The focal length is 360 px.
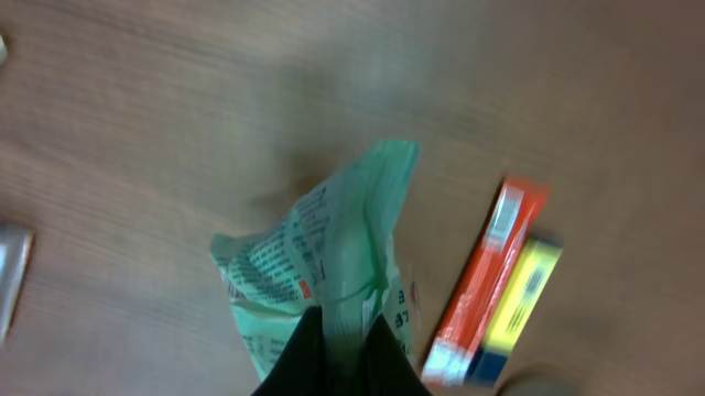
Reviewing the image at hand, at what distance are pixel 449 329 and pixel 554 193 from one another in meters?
0.120

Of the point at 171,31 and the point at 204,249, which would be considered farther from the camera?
the point at 204,249

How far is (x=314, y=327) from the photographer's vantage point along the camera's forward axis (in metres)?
0.079

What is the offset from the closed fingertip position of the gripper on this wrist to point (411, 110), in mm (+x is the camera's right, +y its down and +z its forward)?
(38, -88, 125)

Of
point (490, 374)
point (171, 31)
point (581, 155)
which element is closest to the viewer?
point (171, 31)

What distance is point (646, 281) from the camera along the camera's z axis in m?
0.270

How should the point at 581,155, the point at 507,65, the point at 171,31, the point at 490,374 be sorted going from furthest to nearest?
the point at 490,374, the point at 581,155, the point at 507,65, the point at 171,31

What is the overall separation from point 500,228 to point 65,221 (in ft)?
0.904

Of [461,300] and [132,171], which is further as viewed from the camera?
[461,300]

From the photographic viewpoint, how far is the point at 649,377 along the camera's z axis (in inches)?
11.66

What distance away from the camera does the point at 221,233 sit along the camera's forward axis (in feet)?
0.748

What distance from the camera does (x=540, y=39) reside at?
0.707 ft

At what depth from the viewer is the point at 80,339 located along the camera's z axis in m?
0.238

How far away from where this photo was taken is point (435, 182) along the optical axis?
0.233m

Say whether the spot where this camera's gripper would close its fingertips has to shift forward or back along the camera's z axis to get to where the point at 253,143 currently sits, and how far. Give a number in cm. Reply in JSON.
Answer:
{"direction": "forward", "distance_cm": 12.1}

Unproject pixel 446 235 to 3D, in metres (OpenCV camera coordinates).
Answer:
(0.066, 0.027, 0.244)

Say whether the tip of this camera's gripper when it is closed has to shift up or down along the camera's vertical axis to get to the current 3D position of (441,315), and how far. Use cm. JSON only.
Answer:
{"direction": "down", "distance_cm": 5.2}

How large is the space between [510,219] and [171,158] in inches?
8.60

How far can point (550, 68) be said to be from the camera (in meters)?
0.221

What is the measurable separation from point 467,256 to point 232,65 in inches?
7.68

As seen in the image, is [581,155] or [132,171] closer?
[132,171]

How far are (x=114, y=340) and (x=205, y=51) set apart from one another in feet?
0.660

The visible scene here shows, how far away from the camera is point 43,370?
24.2 centimetres

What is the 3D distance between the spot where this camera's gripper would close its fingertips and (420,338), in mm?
189

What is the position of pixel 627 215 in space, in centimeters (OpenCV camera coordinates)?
(19.9, 1.3, 25.3)

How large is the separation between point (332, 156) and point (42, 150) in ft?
0.551

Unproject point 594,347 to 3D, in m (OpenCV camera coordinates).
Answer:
(0.196, 0.120, 0.282)
